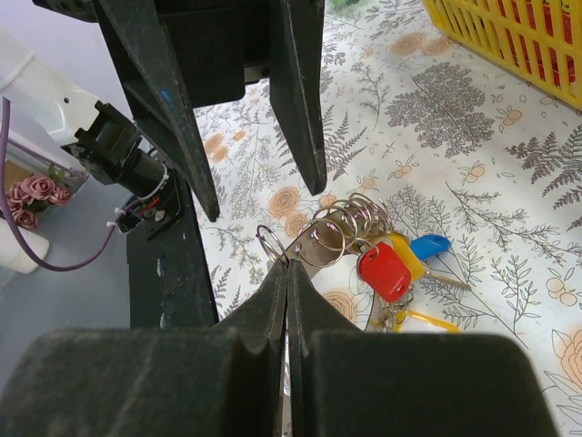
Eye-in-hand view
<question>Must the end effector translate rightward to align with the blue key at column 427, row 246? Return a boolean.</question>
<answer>true</answer>
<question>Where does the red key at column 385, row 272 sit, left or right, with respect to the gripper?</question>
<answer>right</answer>
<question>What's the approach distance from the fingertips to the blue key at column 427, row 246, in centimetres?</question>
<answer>7.3 cm from the fingertips.</answer>
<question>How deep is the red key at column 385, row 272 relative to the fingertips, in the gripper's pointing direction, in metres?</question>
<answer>0.014 m more.</answer>
